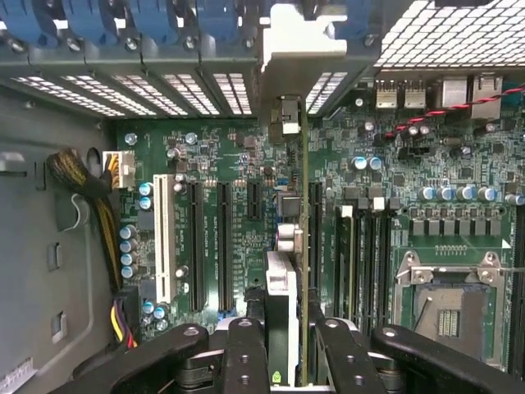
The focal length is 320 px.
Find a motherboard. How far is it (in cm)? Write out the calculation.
Location: (413, 209)
Endpoints: (121, 210), (515, 235)
Apparent size = √((515 - 121)² + (235 - 210)²) = 395 px
Real size ≈ 27.5 cm
Distance = focal length × real size / apparent size = 320 × 27.5 / 395 = 22.3 cm
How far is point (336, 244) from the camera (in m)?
0.22
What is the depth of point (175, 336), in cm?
9.7
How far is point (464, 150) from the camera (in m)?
0.21
